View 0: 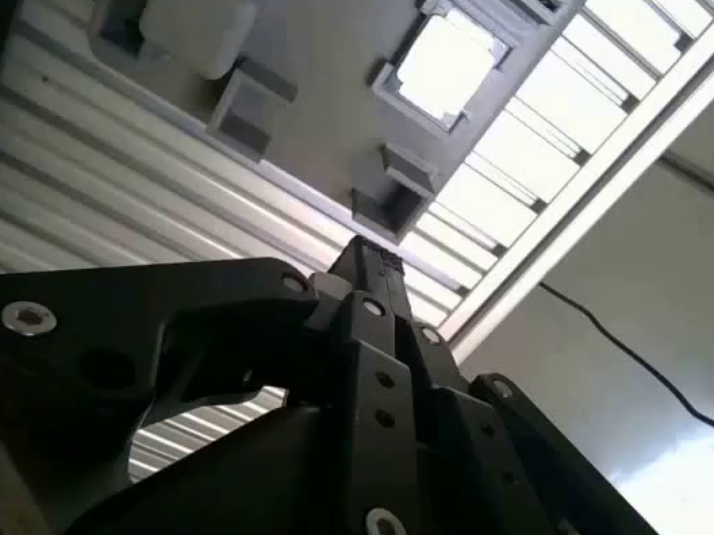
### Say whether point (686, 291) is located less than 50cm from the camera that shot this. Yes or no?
No.

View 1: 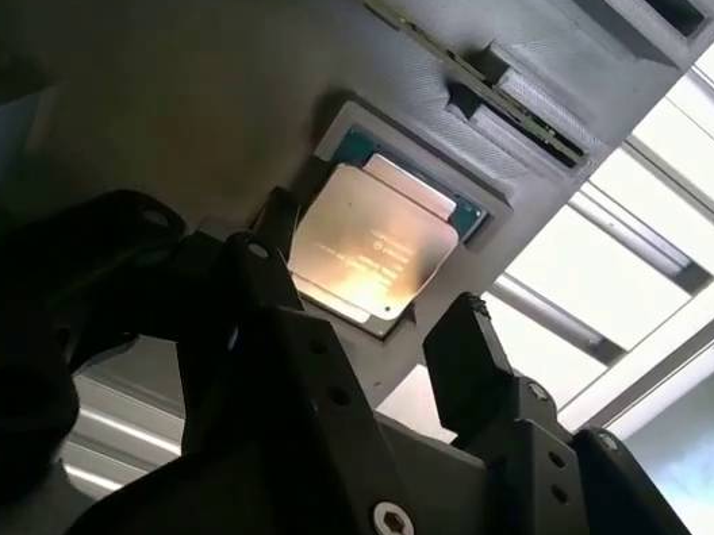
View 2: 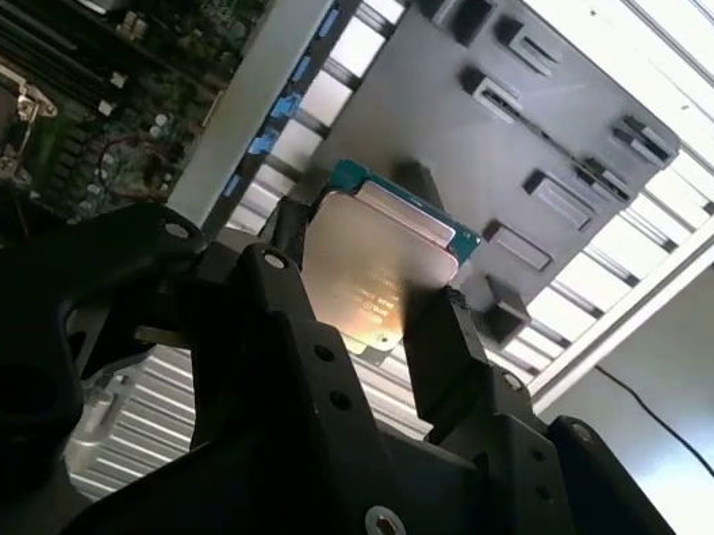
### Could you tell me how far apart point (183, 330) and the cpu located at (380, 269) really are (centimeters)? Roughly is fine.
About 6cm.

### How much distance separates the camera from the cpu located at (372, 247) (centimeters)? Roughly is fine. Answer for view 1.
About 16cm.

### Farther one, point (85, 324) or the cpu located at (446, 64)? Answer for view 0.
The cpu located at (446, 64).

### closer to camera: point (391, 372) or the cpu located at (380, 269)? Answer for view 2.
The cpu located at (380, 269).

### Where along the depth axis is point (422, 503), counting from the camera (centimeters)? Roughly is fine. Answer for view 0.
About 7cm.

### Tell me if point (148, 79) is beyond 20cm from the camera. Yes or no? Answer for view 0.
Yes.

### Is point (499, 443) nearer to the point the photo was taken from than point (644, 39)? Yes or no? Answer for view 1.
Yes.

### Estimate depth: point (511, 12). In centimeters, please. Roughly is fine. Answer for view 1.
About 14cm.

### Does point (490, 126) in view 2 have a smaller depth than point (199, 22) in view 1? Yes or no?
No.

